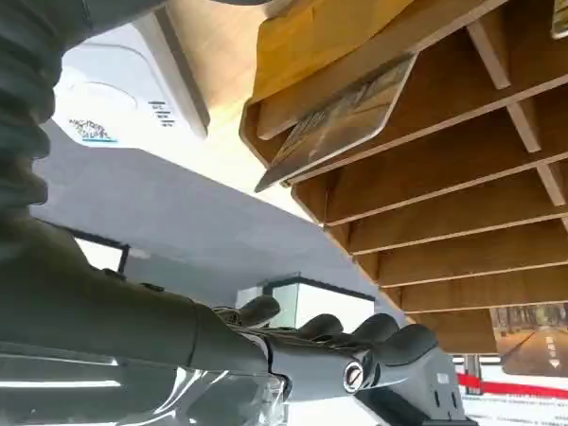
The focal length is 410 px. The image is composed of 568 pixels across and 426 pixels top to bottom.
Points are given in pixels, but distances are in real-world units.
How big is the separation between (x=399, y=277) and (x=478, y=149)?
0.276ft

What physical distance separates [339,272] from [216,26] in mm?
3197

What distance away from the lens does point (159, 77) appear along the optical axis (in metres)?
0.210

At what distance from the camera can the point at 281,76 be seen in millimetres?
171

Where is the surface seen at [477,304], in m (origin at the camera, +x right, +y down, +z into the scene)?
(0.096, 0.046, 0.194)

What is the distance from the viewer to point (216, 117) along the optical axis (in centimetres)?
28.3

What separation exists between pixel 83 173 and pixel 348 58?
2279 mm

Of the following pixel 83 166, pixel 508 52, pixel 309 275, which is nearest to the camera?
pixel 508 52

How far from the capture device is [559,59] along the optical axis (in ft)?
0.357

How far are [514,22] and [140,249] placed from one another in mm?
3324

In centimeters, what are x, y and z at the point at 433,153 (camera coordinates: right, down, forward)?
(6.1, -2.4, 16.3)

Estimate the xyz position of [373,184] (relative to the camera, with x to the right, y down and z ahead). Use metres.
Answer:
(0.040, -0.013, 0.182)

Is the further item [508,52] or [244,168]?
[244,168]

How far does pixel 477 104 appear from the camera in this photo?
12.4 cm

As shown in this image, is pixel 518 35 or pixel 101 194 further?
pixel 101 194

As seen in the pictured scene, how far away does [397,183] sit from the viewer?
17.1 cm

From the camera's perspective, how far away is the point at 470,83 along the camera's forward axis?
0.130m

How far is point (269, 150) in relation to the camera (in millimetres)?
179

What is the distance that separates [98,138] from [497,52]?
0.231 m

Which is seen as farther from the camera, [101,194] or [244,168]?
[101,194]

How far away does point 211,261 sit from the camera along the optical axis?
339.0 centimetres

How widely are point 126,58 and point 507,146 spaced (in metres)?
0.171

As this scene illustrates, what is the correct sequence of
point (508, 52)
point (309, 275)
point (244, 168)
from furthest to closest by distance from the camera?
point (309, 275) → point (244, 168) → point (508, 52)
